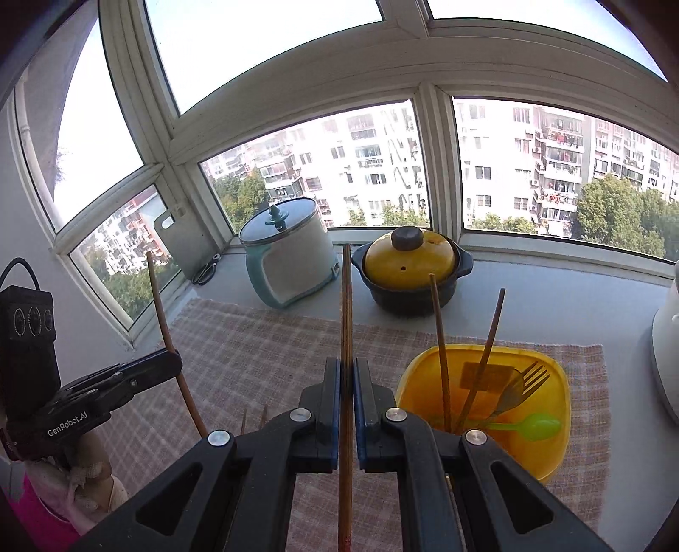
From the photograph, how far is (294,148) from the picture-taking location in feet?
1.707

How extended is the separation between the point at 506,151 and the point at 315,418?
50.9cm

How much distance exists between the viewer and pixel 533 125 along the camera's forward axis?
0.288 m

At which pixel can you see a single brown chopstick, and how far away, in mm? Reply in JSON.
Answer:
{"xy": [347, 340], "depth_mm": 126}

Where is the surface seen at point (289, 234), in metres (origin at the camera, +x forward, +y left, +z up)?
(0.434, 0.089, 0.104)

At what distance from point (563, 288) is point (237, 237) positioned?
2.974 feet

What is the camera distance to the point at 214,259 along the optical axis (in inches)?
29.63

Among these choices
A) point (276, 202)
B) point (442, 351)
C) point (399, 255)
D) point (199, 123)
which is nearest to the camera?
point (442, 351)

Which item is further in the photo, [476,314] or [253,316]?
[253,316]

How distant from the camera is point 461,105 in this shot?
0.324 meters

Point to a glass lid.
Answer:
(297, 212)

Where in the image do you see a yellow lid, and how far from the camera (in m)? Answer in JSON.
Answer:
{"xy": [410, 272], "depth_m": 0.360}

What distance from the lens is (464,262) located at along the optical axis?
0.366 m

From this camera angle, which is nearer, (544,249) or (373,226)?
(544,249)

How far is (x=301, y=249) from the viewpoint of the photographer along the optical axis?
458 mm

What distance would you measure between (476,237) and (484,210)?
0.062 meters

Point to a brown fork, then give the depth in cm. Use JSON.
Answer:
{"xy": [520, 384], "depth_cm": 18.5}

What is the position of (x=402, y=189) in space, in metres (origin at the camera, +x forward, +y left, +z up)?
(0.504, -0.128, 0.222)

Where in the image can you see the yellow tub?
[548,446]

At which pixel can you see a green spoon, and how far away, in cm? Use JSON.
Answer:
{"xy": [533, 427], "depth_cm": 15.0}

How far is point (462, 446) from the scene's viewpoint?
6.3 cm

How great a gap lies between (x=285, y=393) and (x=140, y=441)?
348 millimetres

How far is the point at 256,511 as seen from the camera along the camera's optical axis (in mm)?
41
